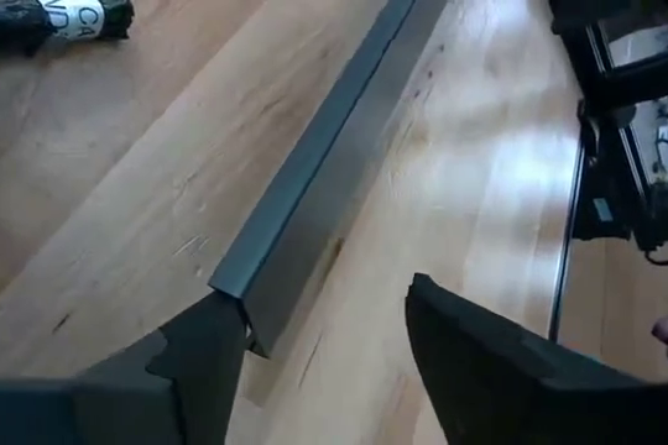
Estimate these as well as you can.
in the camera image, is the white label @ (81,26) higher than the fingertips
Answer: yes
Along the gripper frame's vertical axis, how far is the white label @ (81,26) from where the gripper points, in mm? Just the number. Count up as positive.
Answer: 70
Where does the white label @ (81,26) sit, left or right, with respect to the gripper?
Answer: left
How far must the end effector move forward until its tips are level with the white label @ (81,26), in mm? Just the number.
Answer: 27
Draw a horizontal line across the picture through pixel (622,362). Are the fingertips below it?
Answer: no
